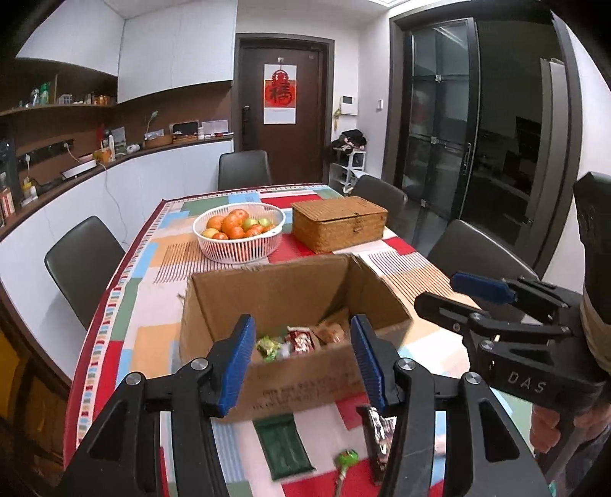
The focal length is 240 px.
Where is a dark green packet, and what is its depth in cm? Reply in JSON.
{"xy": [283, 447], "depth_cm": 21.4}
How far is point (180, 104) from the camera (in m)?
1.515
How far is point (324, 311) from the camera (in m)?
0.368
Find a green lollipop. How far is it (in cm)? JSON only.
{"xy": [346, 459], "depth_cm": 19.3}
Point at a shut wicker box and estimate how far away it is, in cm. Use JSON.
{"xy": [338, 222], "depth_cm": 57.5}
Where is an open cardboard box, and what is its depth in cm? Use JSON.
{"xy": [275, 291], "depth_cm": 31.9}
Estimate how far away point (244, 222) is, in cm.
62.2
